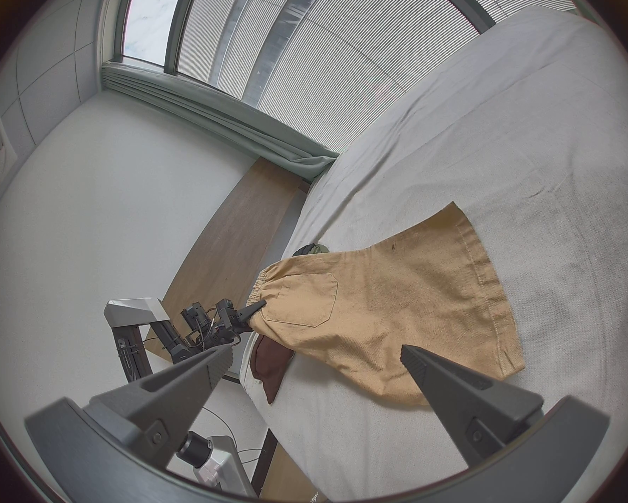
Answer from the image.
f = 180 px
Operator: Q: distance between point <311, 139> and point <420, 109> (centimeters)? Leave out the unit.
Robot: 80.7
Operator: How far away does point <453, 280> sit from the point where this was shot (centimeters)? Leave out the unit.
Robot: 19.1
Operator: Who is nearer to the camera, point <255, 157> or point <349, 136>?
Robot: point <349, 136>
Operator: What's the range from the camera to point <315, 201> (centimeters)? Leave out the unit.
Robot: 105.3
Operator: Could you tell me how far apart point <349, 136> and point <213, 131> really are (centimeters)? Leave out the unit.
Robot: 99.5
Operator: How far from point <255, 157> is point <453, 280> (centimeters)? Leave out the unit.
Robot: 148.4
